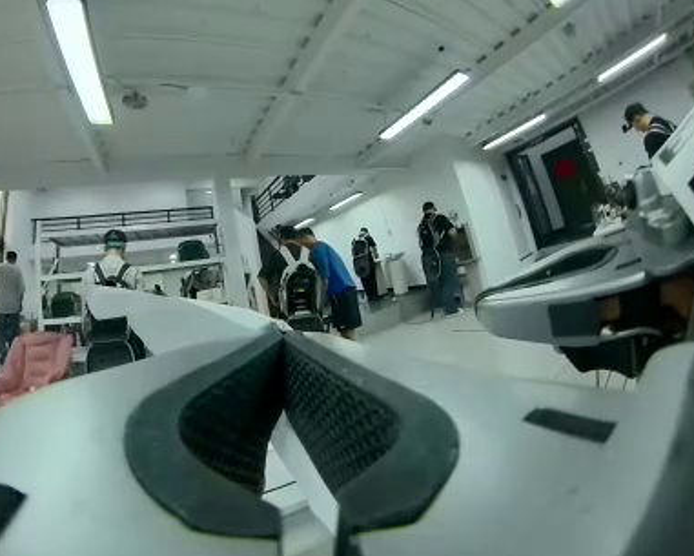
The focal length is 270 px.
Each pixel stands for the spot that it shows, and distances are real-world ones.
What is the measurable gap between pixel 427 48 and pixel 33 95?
358.3 centimetres

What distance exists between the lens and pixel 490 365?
2527 millimetres

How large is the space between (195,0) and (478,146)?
18.275ft

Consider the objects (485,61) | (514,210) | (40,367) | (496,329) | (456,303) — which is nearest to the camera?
(496,329)

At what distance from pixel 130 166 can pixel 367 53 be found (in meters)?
3.00

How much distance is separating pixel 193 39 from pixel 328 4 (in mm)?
1007

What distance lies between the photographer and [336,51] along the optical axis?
1817mm

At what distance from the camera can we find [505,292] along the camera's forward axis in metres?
0.18

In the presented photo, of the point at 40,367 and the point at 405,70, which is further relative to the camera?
the point at 405,70

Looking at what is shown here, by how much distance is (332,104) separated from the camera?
263.6 centimetres

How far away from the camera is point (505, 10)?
1.66 m

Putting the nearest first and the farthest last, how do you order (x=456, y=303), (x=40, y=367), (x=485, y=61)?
1. (x=40, y=367)
2. (x=485, y=61)
3. (x=456, y=303)

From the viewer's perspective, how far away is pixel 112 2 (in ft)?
2.19

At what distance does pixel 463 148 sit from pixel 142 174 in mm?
5333

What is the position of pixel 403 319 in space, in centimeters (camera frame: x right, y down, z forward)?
(92.7, 69.5, 475.7)

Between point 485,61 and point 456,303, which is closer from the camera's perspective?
point 485,61

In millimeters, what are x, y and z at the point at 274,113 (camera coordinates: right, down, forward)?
(-681, -1632, 2351)

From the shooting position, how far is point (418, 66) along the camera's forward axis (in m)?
2.30

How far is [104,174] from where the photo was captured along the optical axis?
7.445 feet

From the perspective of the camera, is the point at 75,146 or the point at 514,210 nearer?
the point at 75,146

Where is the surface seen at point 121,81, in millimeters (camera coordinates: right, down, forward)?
(-1720, -1470, 1288)

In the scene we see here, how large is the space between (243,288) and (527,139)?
6287 millimetres

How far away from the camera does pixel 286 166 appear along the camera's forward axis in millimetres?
3698
